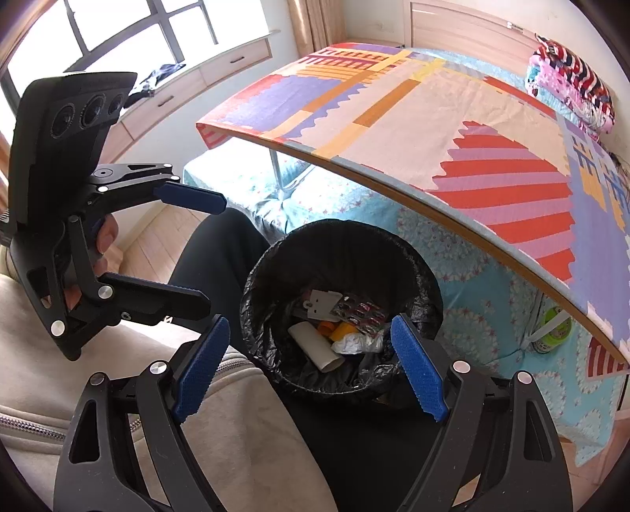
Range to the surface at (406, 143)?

0.235 m

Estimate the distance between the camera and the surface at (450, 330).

0.378 m

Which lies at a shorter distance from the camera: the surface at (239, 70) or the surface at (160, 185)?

the surface at (160, 185)

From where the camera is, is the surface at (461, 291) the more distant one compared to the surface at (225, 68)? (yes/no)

no

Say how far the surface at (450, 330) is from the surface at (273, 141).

0.419 m

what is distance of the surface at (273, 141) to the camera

0.270 m

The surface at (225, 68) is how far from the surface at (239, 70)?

0.110 m

